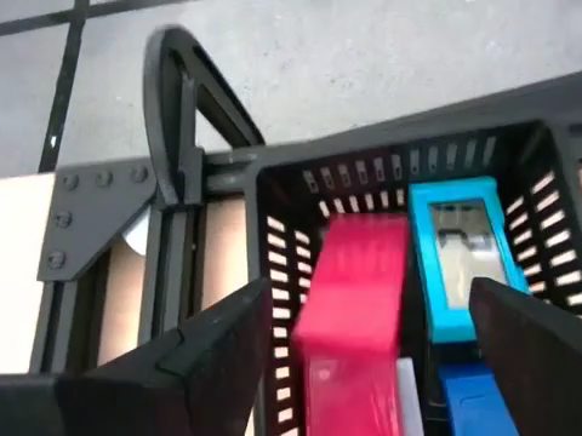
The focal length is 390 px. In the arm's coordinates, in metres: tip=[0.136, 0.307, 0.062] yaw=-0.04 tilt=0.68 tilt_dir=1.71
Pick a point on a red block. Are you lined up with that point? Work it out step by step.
Red block: pixel (354, 308)
Spot straight below the gripper: (374, 302)
Error right in the image ≈ -0.007 m
Error up in the image ≈ -0.002 m
Image right, in the arm's axes = (cos(yaw), sin(yaw)) = (cos(-0.04), sin(-0.04)) = (0.999, -0.040)
Image up, in the arm's axes = (-sin(yaw), cos(yaw)) = (0.040, 0.999)
Move = error right × image right + error up × image up = -0.007 × (0.999, -0.040) + (-0.002) × (0.040, 0.999) = (-0.007, -0.002) m
Goal = tip + move = (0.136, 0.307) + (-0.007, -0.002) = (0.129, 0.305) m
Length of the move = √((-0.007)² + (-0.002)²) = 0.007 m
Lined up (within 0.02 m)? 0.007 < 0.02, so yes
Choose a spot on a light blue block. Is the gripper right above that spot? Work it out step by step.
Light blue block: pixel (457, 247)
Spot straight below the gripper: (374, 302)
Error right in the image ≈ 0.031 m
Error up in the image ≈ 0.019 m
Image right, in the arm's axes = (cos(yaw), sin(yaw)) = (cos(-0.04), sin(-0.04)) = (0.999, -0.040)
Image up, in the arm's axes = (-sin(yaw), cos(yaw)) = (0.040, 0.999)
Move = error right × image right + error up × image up = 0.031 × (0.999, -0.040) + 0.019 × (0.040, 0.999) = (0.032, 0.018) m
Goal = tip + move = (0.136, 0.307) + (0.032, 0.018) = (0.168, 0.325) m
Length of the move = √(0.032² + 0.018²) = 0.037 m
Lined up (within 0.02 m)? 0.037 ≥ 0.02, so no
